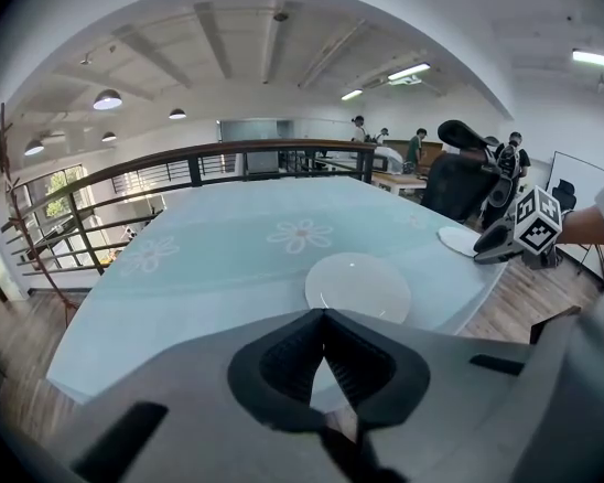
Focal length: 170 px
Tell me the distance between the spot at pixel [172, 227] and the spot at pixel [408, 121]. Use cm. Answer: 570.6 centimeters
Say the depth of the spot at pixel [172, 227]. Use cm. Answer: 43.2 centimeters
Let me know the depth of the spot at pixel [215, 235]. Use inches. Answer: 15.4 inches
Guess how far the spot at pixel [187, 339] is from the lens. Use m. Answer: 0.174 meters
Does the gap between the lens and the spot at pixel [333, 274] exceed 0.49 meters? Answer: no
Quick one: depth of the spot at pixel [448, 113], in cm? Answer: 243.8 centimeters
